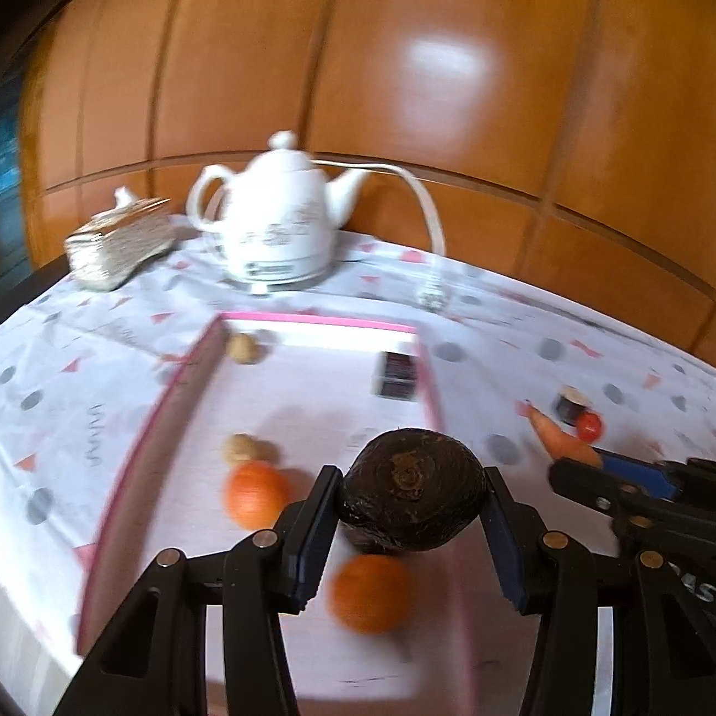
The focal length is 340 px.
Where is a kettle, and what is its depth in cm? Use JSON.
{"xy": [281, 210], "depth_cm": 31.7}
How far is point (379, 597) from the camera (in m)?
0.123
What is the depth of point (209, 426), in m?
0.209
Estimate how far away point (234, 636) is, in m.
0.044
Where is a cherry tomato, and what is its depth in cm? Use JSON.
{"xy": [590, 428], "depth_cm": 27.1}
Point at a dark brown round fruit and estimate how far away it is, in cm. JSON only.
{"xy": [412, 488], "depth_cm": 10.2}
